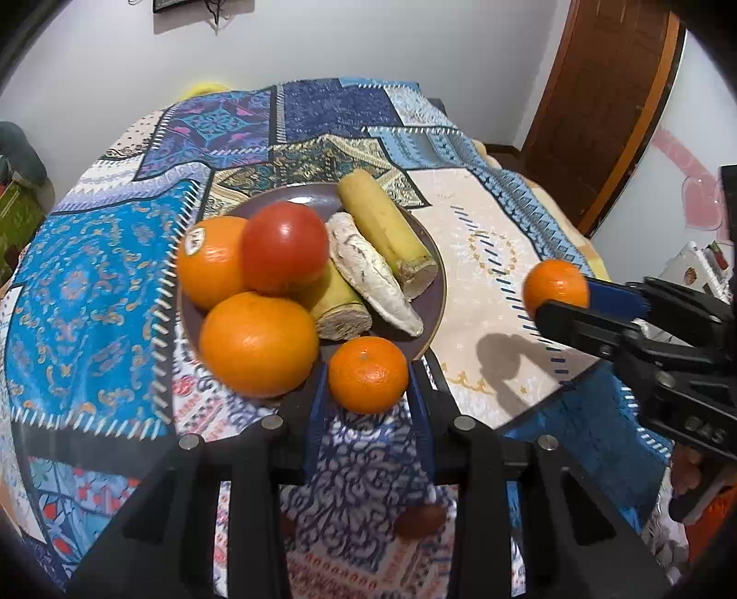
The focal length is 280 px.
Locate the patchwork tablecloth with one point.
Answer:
[92,295]

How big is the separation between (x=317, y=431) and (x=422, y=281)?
12.3cm

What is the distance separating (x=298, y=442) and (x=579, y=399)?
0.693 feet

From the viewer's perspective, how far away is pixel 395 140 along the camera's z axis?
1.259 ft

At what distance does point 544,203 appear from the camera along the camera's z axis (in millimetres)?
326

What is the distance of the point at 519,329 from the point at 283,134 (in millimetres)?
392

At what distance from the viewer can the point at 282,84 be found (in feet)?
1.453

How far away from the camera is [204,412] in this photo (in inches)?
5.42

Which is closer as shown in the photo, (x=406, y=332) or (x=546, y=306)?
(x=546, y=306)

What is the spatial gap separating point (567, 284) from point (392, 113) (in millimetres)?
438

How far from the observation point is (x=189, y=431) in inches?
4.96

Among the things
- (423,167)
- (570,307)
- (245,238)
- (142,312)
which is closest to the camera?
(570,307)

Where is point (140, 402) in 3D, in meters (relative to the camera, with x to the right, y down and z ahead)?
(-0.152, 0.070, 0.133)

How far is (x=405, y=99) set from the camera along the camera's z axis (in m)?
0.433

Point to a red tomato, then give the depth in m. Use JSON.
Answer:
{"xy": [284, 247], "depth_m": 0.127}

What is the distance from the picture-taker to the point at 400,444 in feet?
0.466

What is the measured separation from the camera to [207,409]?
13.9 centimetres

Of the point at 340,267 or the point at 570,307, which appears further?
the point at 340,267

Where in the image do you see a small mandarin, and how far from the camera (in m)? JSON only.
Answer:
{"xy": [367, 373], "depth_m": 0.103}

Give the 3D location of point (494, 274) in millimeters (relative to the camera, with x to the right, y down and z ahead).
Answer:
(111, -20, 237)
